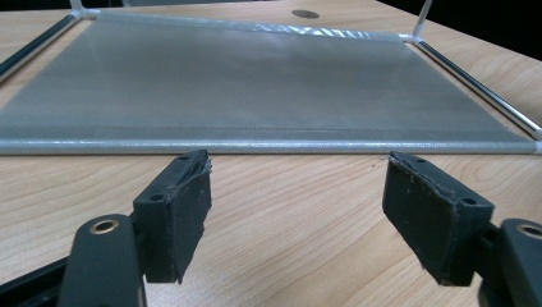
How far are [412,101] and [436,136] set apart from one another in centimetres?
6.0

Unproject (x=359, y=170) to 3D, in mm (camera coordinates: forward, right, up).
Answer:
(201, 65, -13)

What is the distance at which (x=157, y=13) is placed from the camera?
399 millimetres

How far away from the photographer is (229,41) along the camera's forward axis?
34.9 centimetres

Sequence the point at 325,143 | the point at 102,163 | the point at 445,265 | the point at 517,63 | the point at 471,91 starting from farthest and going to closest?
the point at 517,63, the point at 471,91, the point at 325,143, the point at 102,163, the point at 445,265

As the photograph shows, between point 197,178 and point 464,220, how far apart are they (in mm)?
70

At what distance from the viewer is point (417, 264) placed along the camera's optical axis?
0.150 m

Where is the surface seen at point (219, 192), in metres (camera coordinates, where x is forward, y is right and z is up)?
(0.171, -0.032, -0.024)

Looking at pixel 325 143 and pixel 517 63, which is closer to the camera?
pixel 325 143

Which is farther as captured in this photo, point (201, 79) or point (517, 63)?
point (517, 63)

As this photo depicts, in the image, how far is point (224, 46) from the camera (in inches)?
13.21

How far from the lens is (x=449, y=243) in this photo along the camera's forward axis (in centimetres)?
6.7

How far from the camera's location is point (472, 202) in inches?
2.61

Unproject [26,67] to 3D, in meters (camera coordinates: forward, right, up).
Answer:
(0.251, -0.223, 0.079)

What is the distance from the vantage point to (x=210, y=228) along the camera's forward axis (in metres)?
0.152

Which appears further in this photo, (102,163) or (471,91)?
(471,91)

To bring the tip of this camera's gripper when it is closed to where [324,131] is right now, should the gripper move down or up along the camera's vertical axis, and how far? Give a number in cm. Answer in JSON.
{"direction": "up", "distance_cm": 2.5}

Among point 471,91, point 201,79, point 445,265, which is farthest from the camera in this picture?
point 471,91

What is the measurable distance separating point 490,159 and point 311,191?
16.6 cm

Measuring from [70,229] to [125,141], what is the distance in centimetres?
7.0

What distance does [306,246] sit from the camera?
15.1 centimetres

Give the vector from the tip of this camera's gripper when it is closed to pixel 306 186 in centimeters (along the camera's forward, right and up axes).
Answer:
(7.0, 1.3, -1.5)

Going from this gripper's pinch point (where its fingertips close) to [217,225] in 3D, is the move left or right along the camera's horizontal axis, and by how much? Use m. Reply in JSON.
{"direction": "left", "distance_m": 0.040}

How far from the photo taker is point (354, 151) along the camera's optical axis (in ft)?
0.707

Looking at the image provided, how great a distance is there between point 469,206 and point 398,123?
0.673 feet

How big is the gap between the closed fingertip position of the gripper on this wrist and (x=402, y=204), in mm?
41

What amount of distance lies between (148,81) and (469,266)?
0.875 ft
